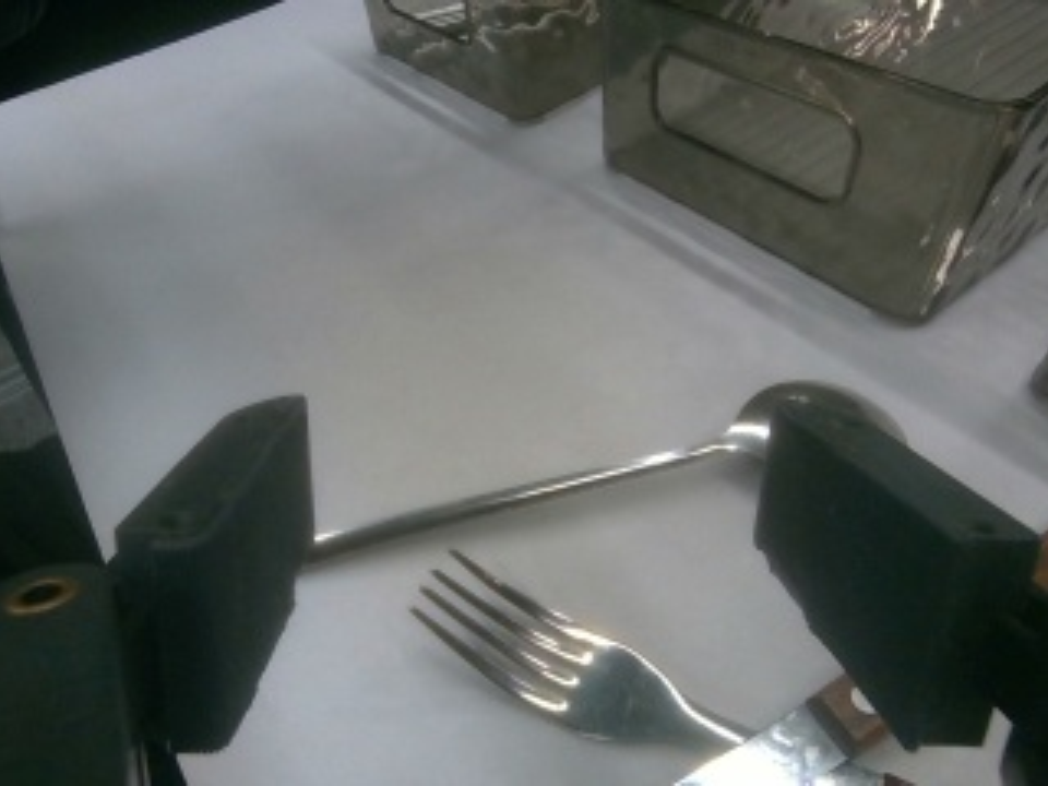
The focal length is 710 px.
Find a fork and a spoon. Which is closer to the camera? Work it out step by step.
Fork: at (584, 679), depth ≈ 17.0 cm
Spoon: at (745, 440), depth ≈ 20.2 cm
Comparison: 17.0 < 20.2
Closer to the camera: fork
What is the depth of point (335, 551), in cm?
20.4
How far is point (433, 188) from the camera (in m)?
0.322
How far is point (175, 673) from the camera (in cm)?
6.7
